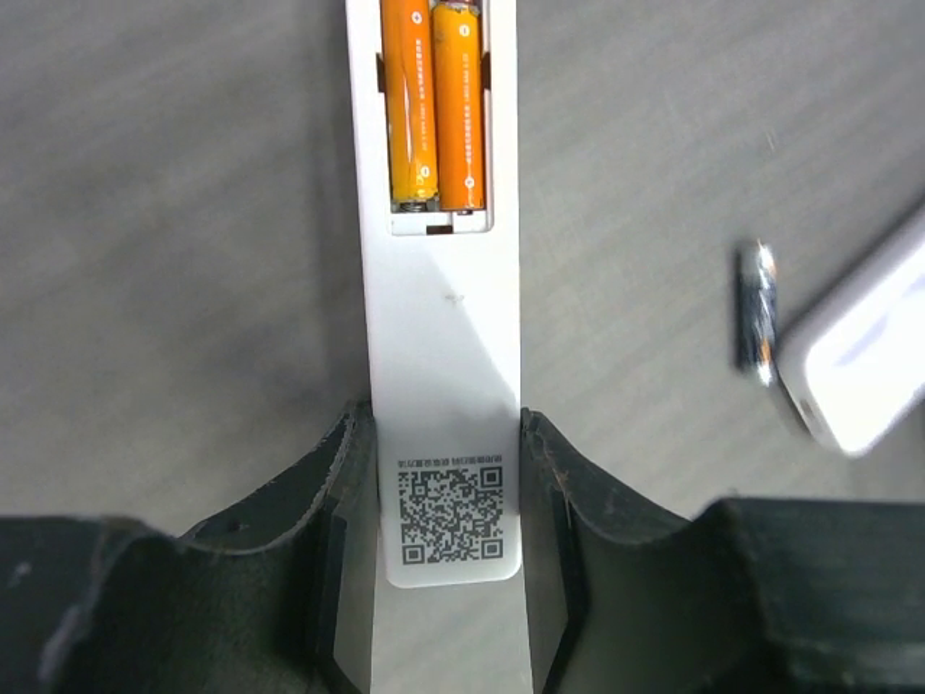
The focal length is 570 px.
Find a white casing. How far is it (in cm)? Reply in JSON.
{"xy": [441, 292], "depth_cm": 12.5}
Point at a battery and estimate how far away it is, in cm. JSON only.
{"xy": [457, 36], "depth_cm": 11.4}
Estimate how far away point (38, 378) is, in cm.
12.6
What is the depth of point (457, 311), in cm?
12.6
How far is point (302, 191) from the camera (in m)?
0.135
